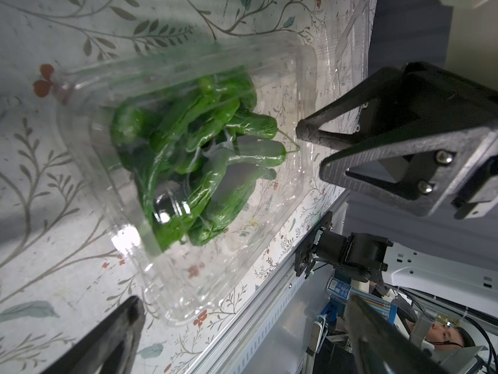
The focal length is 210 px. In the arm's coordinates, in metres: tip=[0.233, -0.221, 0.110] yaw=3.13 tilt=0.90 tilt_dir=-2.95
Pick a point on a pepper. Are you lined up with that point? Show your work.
Pepper: pixel (221, 114)
Going straight down, the gripper lands at: (163, 249)
Gap right in the picture ≈ 0.045 m
Gap up in the picture ≈ 0.077 m
Picture right, in the arm's axes = (cos(yaw), sin(yaw)) = (cos(3.13), sin(3.13)) = (-1.000, 0.012)
Picture up, in the arm's axes = (-sin(yaw), cos(yaw)) = (-0.012, -1.000)
Move = gap right × picture right + gap up × picture up = 0.045 × (-1.000, 0.012) + 0.077 × (-0.012, -1.000) = (-0.046, -0.076) m
Target = tip + move = (0.233, -0.221) + (-0.046, -0.076) = (0.187, -0.297) m
Length of the move = √((-0.046)² + (-0.076)²) = 0.089 m
Lined up (within 0.02 m)? 0.089 ≥ 0.02, so no
